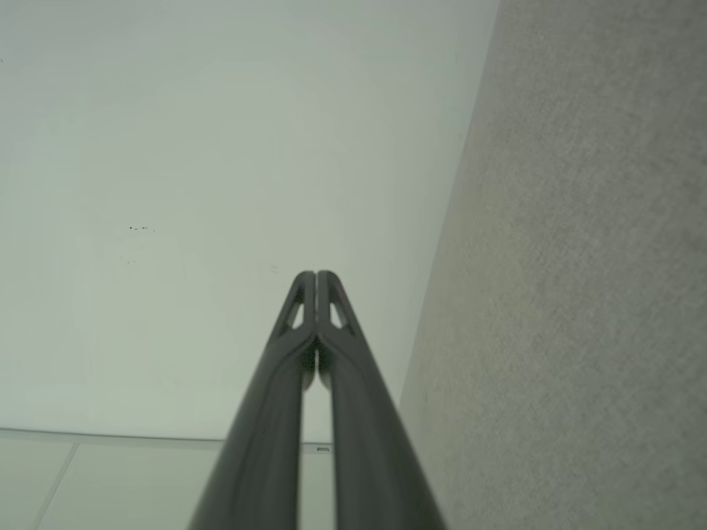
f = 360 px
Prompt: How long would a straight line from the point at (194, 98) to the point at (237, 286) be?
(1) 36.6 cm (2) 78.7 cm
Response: (1)

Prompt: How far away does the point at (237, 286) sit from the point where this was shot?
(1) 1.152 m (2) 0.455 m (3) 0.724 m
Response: (3)

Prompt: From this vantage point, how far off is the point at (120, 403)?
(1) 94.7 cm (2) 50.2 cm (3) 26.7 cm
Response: (1)

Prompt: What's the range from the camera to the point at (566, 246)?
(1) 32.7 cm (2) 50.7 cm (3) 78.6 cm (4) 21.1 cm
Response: (4)

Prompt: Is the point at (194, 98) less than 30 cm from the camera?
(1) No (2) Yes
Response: (1)

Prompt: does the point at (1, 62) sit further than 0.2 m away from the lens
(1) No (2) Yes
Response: (2)

